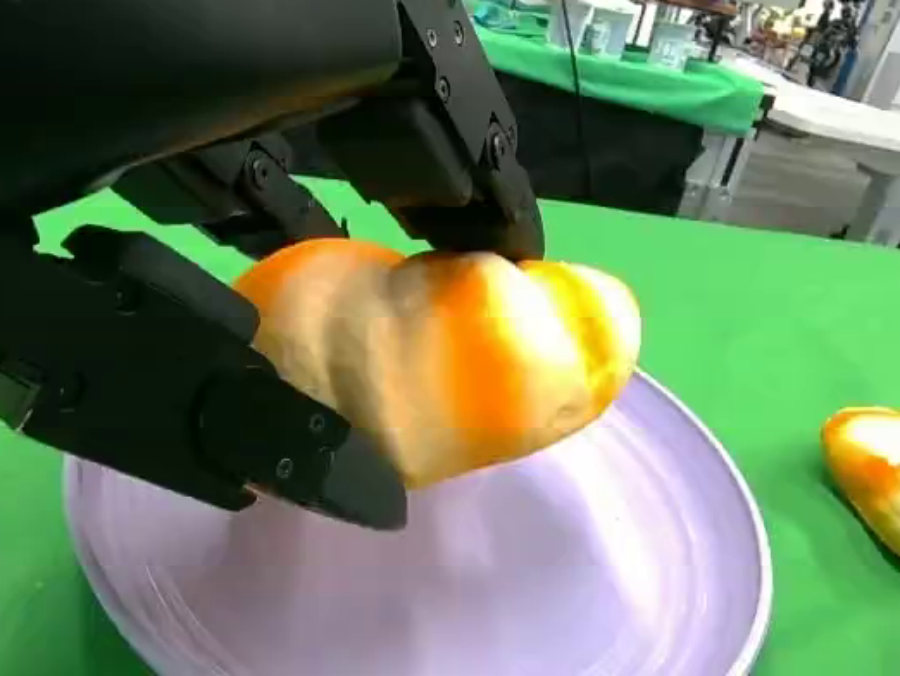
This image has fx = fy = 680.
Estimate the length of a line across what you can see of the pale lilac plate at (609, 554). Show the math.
Actual size ≈ 17.7 cm
Edge pixels: (71, 525), (762, 525)
Apparent size = 762 − 71 = 691 px
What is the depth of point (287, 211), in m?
0.17
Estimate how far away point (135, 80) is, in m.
0.06
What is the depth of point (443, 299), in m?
0.13
